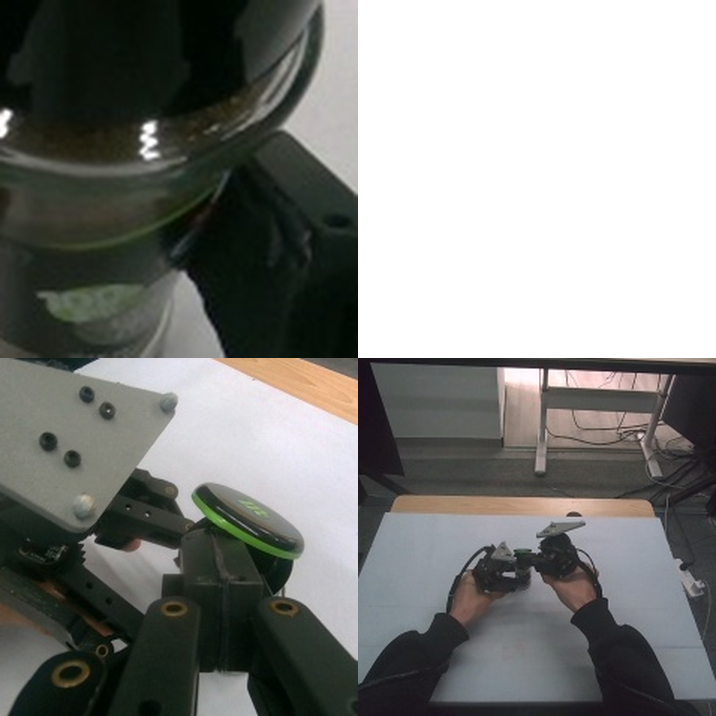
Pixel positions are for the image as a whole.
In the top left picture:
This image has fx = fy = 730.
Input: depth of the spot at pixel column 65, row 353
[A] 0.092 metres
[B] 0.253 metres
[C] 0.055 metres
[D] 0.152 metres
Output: A
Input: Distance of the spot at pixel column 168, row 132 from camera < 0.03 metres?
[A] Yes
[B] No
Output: B
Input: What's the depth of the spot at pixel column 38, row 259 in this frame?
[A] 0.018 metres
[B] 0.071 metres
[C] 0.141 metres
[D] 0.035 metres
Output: B
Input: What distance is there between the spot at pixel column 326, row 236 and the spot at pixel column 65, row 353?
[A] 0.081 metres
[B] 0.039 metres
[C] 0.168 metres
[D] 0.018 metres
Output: B
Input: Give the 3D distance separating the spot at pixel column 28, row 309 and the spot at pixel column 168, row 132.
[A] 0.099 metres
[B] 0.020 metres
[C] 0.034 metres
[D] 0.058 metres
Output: C
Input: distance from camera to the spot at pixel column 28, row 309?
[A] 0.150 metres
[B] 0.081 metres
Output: B
